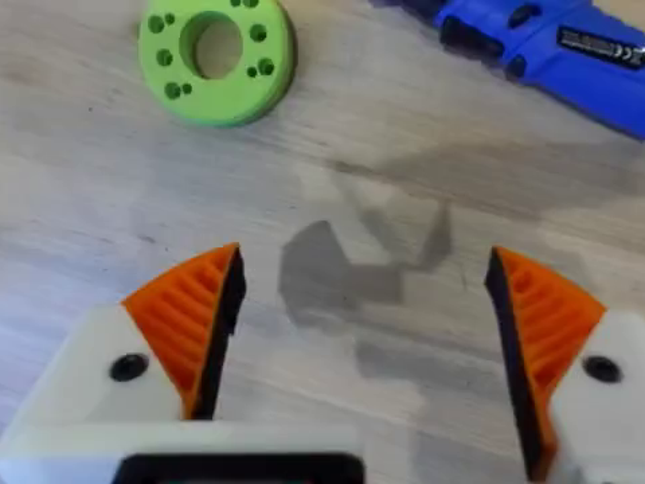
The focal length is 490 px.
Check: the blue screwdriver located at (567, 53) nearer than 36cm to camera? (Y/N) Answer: Y
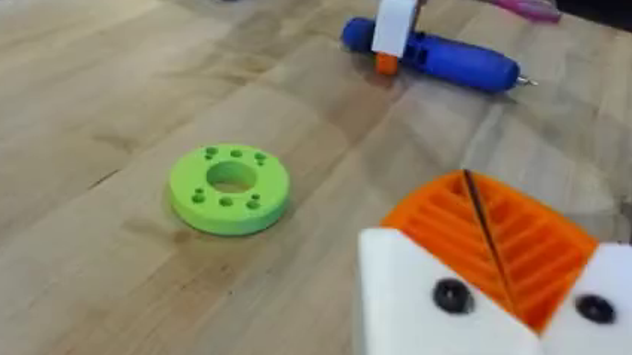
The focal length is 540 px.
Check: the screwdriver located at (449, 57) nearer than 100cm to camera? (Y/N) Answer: Y
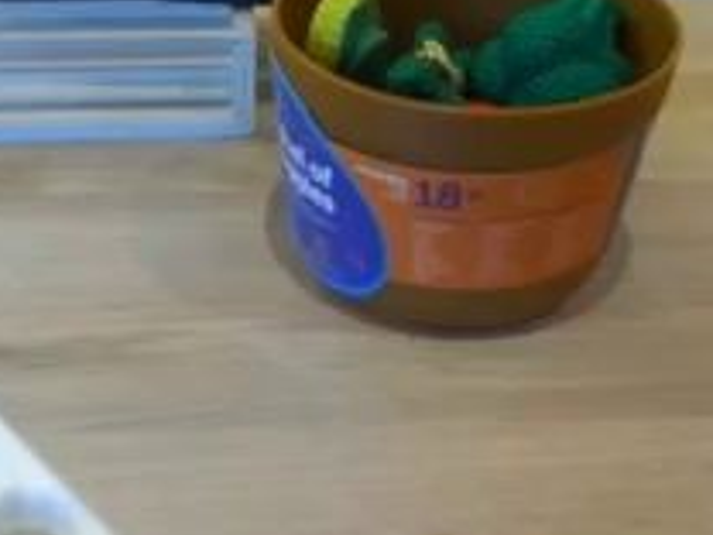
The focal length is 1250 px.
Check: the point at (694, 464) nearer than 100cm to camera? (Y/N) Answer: Y
